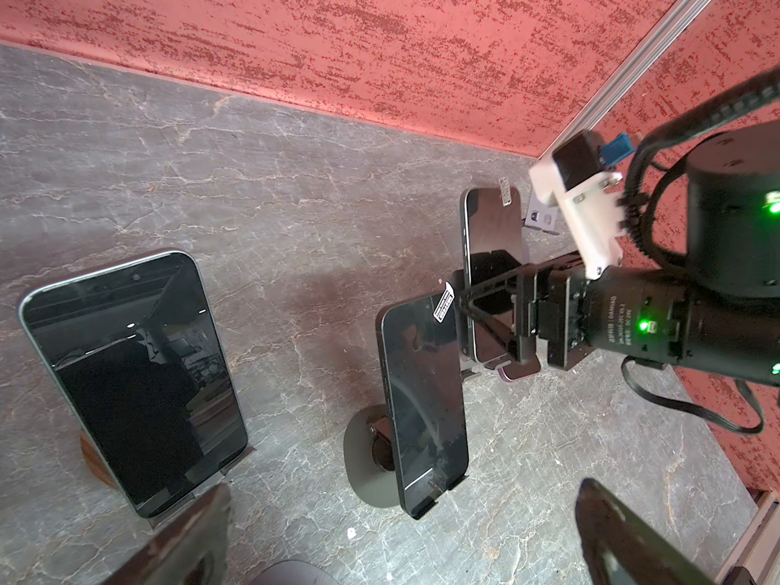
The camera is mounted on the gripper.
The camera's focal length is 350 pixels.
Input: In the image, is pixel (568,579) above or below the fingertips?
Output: In the image, pixel (568,579) is below the fingertips.
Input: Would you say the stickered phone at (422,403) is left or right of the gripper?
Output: Right, no doubt.
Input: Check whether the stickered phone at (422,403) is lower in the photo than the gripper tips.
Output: No.
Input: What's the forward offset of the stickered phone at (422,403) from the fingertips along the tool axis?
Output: Around 131 mm forward.
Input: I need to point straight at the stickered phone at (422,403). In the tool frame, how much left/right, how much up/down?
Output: Move the gripper 15 mm right and 84 mm down.
